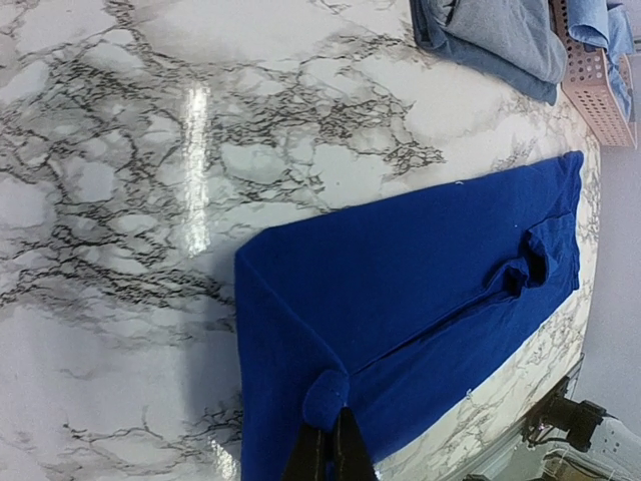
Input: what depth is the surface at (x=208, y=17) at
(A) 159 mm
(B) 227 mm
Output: A
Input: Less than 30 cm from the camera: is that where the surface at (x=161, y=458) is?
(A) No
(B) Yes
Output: B
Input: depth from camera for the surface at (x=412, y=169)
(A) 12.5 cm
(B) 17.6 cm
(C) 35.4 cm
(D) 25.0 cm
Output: D
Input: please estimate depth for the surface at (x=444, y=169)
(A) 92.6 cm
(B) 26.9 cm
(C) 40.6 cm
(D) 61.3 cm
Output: B
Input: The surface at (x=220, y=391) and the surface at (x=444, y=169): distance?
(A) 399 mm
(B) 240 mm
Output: B
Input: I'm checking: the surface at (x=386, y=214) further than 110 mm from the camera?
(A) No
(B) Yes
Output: B
